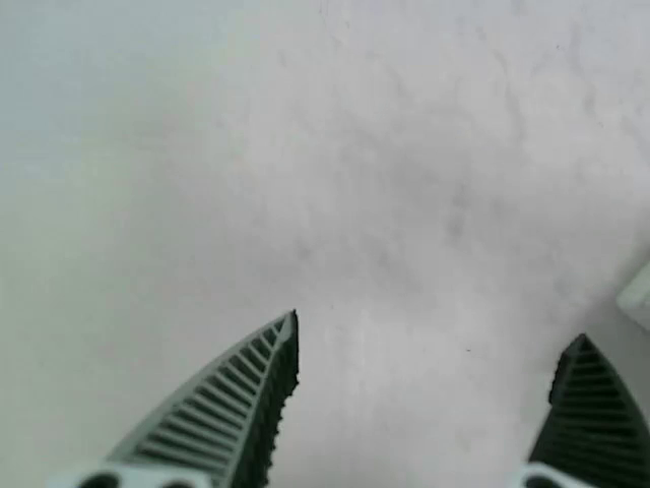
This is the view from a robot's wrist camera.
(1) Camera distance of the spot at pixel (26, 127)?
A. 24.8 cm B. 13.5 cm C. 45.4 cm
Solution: A.
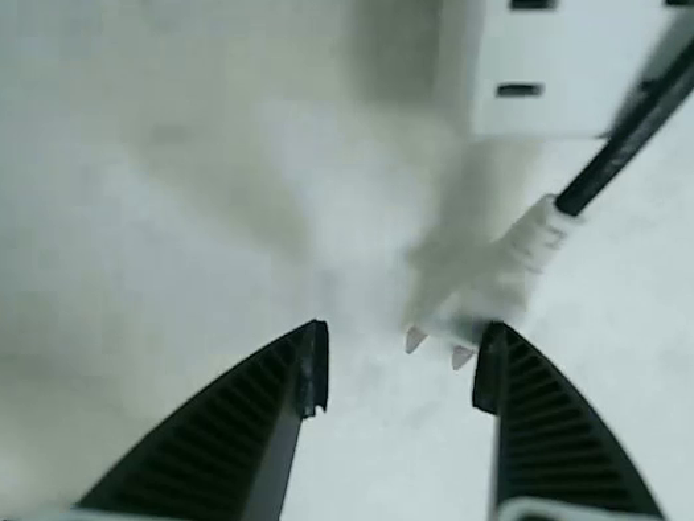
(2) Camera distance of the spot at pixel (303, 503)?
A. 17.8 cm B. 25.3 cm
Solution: A.
